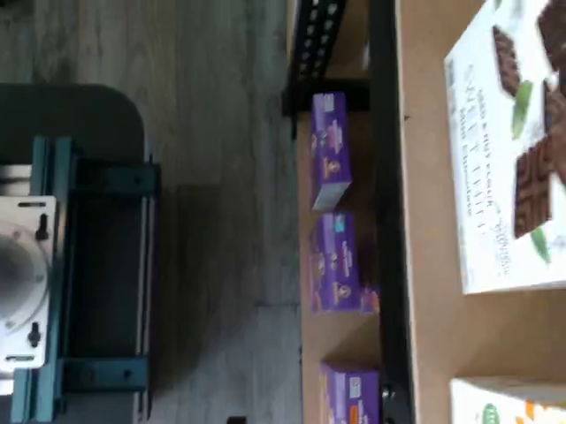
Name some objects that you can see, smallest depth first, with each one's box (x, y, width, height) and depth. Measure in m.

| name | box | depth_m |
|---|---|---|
| white food box | [445, 0, 121, 293] | 0.249 |
| white food box | [451, 377, 115, 47] | 0.251 |
| purple box | [320, 364, 59, 60] | 0.723 |
| purple box | [310, 213, 52, 98] | 0.755 |
| purple box | [311, 93, 41, 117] | 0.786 |

